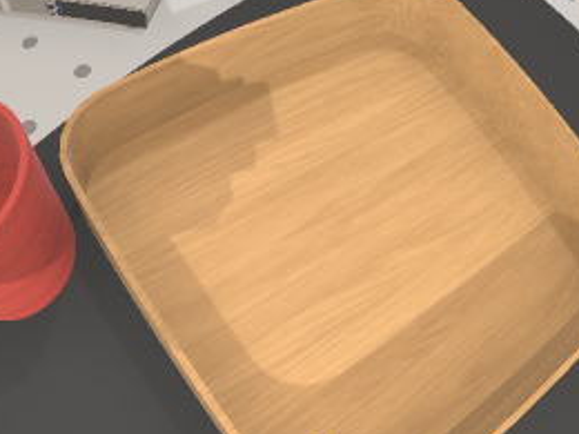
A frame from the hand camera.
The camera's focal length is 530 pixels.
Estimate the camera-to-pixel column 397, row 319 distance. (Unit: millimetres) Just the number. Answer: 240
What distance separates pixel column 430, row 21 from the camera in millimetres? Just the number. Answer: 295
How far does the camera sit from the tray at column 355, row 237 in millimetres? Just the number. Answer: 253
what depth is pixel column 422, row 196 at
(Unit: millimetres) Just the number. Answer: 269
